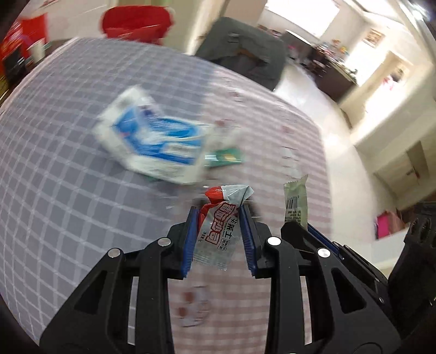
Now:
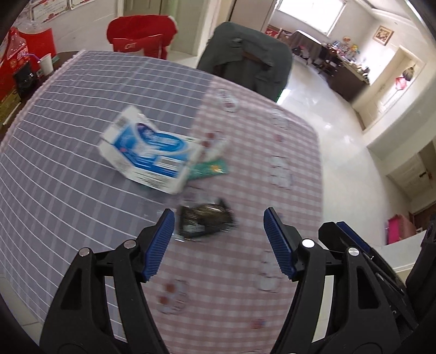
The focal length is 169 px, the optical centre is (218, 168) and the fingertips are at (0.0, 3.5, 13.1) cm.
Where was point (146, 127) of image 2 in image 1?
[149, 112]
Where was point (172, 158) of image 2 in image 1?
[184, 144]
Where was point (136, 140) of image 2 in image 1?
[137, 126]
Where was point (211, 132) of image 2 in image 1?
[221, 120]
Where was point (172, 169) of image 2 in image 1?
[185, 157]
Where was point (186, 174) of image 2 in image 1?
[202, 161]
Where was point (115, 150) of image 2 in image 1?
[114, 135]
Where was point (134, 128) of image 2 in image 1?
[136, 112]
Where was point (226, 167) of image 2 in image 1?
[240, 156]
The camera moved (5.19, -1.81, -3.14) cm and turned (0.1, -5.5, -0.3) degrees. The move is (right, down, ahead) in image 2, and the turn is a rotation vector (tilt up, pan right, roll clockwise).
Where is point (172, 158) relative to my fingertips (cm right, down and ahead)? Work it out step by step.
Same point in image 1: (184, 144)
Lens distortion: small
Corrected for the turn = (184, 144) rotated by (-0.1, 5.5, 0.3) degrees = (201, 145)
Parallax in x = 201 - 172 = 29 px
Pixels from centre = 201 - 218 = -17 px
Depth = (focal length × move right - pixels from centre × move ahead) / parallax = (169 × 5.19 - (-17) × (-3.14)) / 29 = (877.11 - 53.38) / 29 = 823.73 / 29 = 28.4 cm
Right of the camera ≈ -8.1 cm
Down from the camera ≈ -1.7 cm
Offset = (right, down, depth) - fingertips = (-8.1, -1.7, 28.4) - (0.0, 3.5, 13.1) = (-8.1, -5.2, 15.3) cm
Would the fingertips close on that exact spot? no
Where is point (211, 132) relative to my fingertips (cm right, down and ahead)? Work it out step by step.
Same point in image 1: (221, 120)
Lens distortion: small
Corrected for the turn = (221, 120) rotated by (-0.1, 5.5, 0.3) degrees = (238, 120)
Parallax in x = 238 - 211 = 27 px
Pixels from centre = 238 - 218 = 20 px
Depth = (focal length × move right - pixels from centre × move ahead) / parallax = (169 × 5.19 - 20 × (-3.14)) / 27 = (877.11 - (-62.8)) / 27 = 939.91 / 27 = 34.8 cm
Right of the camera = (x - centre x) × depth / focal length = (211 - 218) × 34.8 / 169 = -1.4 cm
Down from the camera = (y - centre y) × depth / focal length = (132 - 168) × 34.8 / 169 = -7.4 cm
Offset = (right, down, depth) - fingertips = (-1.4, -7.4, 34.8) - (0.0, 3.5, 13.1) = (-1.4, -10.9, 21.7) cm
Would the fingertips close on that exact spot? no
